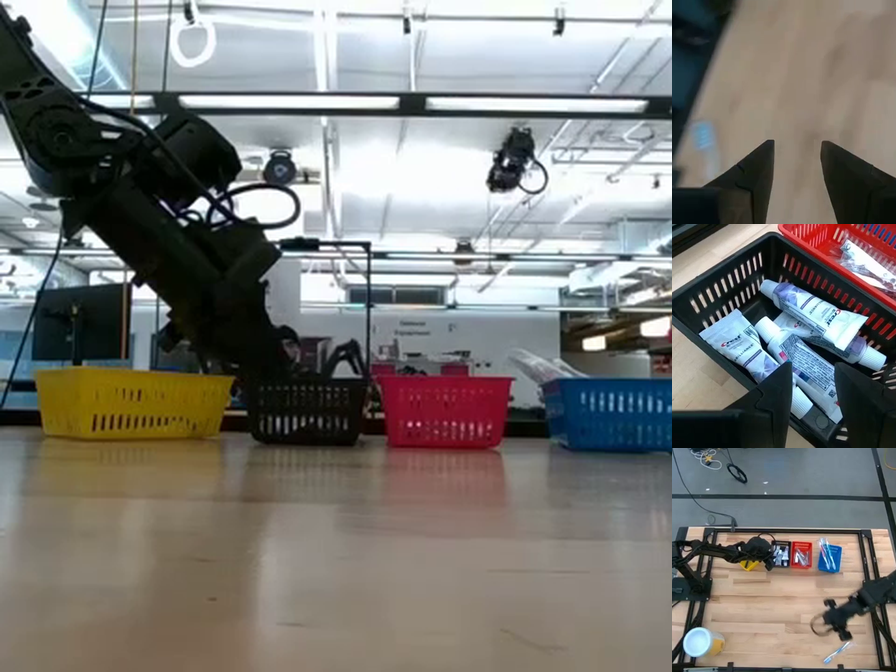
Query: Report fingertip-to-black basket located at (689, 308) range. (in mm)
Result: 95 mm.
